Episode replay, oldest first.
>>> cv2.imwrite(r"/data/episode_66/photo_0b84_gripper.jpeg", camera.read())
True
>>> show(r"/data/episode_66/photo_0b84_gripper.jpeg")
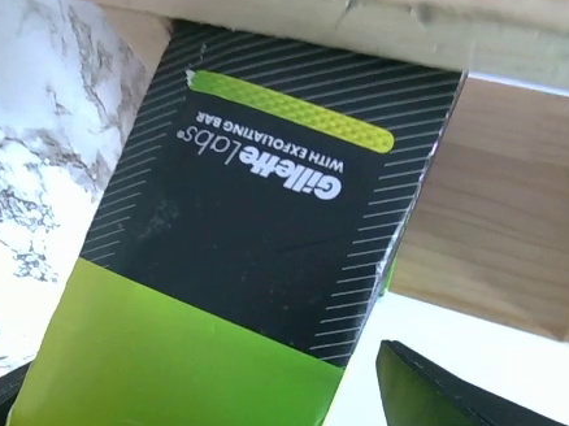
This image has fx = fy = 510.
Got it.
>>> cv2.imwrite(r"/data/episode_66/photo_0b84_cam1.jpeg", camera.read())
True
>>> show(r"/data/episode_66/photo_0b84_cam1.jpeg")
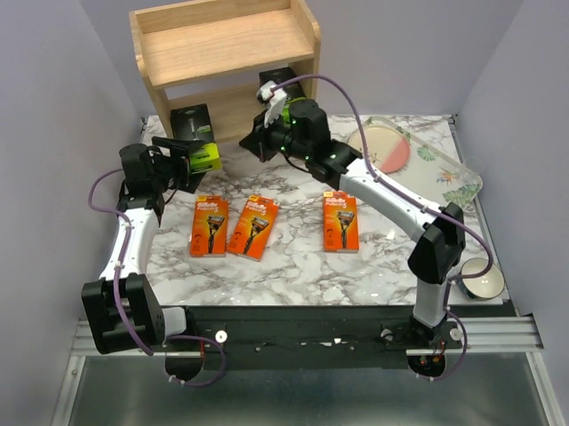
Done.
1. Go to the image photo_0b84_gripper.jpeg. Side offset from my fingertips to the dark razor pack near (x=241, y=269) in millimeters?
4 right
